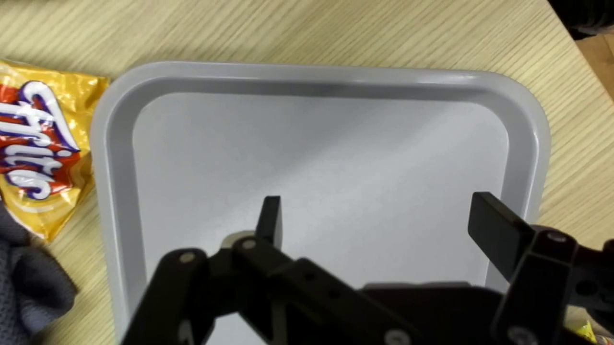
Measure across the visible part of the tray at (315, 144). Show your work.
Real span ~ 31.2 cm
Edge pixels: (98, 206), (550, 148)
Apparent span = sqrt((550 - 98)**2 + (206 - 148)**2) = 456 px
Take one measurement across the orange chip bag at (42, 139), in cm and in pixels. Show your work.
Real span ~ 10.7 cm
Edge pixels: (28, 229), (54, 70)
Apparent span = sqrt((54 - 28)**2 + (229 - 70)**2) = 161 px
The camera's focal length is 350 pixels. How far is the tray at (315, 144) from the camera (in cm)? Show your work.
Distance from the camera = focal length * real span / apparent span = 350 * 31.2 / 456 = 23.9 cm
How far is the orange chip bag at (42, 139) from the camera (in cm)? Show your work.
Distance from the camera = focal length * real span / apparent span = 350 * 10.7 / 161 = 23.3 cm
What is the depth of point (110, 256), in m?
0.253
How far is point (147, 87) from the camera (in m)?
0.230
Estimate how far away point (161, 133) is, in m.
0.247
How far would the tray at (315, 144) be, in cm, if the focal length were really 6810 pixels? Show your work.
Distance from the camera = focal length * real span / apparent span = 6810 * 31.2 / 456 = 465.9 cm
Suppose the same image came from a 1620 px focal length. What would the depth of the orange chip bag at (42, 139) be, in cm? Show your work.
Distance from the camera = focal length * real span / apparent span = 1620 * 10.7 / 161 = 107.7 cm
